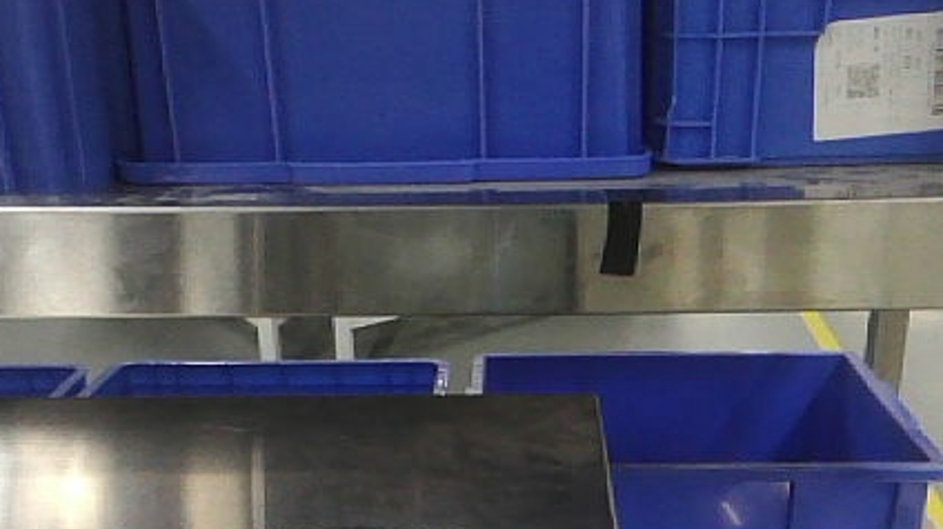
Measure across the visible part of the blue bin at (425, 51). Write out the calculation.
Physical span ≈ 33.1 cm
Endpoints: (132, 51), (639, 51)
Apparent span = 639 − 132 = 507 px
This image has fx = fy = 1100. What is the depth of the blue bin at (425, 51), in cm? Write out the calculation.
Distance from the camera = focal length × physical span / apparent span = 1100 × 33.1 / 507 = 71.8 cm
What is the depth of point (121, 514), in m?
0.489
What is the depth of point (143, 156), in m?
0.750
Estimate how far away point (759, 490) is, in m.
1.152
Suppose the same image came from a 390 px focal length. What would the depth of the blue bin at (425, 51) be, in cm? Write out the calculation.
Distance from the camera = focal length × physical span / apparent span = 390 × 33.1 / 507 = 25.5 cm
